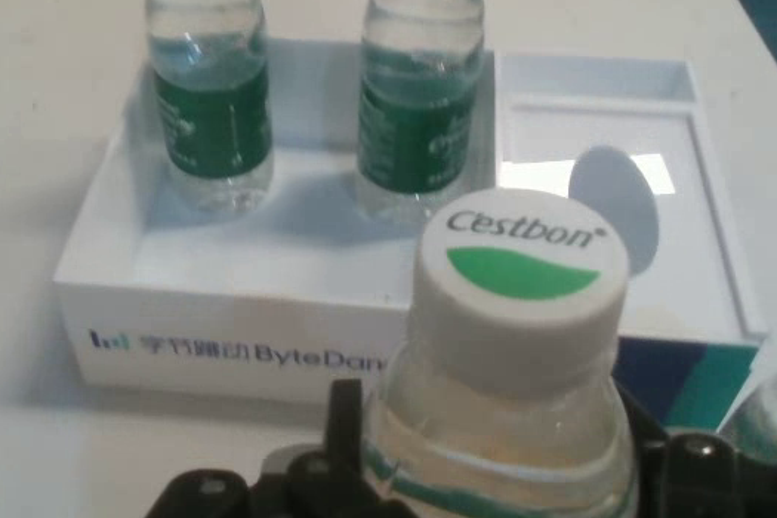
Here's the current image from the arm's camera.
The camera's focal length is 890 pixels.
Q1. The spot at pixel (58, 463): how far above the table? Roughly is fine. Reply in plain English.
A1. Its height is 0 inches.

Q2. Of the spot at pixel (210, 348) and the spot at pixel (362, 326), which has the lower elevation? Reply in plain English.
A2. The spot at pixel (210, 348) is lower.

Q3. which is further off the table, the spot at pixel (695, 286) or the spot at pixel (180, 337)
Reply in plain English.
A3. The spot at pixel (695, 286) is higher.

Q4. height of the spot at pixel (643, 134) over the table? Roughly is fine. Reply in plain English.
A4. Its height is 3 inches.

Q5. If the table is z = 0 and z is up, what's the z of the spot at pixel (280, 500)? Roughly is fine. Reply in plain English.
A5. It's 10 inches up.

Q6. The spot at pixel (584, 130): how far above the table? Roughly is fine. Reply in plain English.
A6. It's 3 inches up.

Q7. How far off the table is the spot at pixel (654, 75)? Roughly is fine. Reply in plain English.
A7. It's 3 inches up.

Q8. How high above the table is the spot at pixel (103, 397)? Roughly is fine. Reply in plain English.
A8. Its height is 0 inches.

